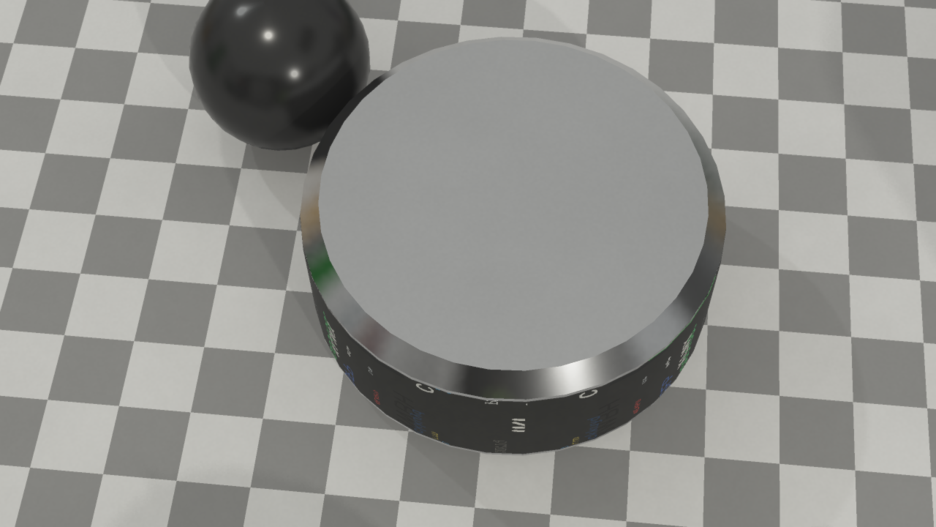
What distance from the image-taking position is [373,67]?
1.172ft

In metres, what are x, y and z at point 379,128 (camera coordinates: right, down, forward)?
(-0.018, -0.027, 0.306)

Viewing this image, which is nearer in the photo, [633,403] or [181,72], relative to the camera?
[633,403]

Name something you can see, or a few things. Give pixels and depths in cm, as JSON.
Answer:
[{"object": "can", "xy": [512, 243], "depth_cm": 29.2}]

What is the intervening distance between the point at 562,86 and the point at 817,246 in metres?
0.069

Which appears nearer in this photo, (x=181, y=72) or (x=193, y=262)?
(x=193, y=262)

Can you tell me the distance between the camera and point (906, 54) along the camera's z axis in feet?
1.172

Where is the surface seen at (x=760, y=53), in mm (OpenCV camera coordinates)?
(69, -50, 358)

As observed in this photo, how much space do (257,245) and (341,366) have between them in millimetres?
40

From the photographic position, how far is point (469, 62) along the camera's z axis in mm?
314

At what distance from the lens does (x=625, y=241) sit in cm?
29.2

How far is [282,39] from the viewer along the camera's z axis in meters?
0.314

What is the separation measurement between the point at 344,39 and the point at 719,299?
3.86 inches

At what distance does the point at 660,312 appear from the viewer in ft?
0.932

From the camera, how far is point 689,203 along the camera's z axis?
29.6 centimetres

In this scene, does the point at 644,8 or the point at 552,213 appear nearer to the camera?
the point at 552,213

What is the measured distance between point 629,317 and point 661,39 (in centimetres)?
10.1

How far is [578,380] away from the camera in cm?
28.0
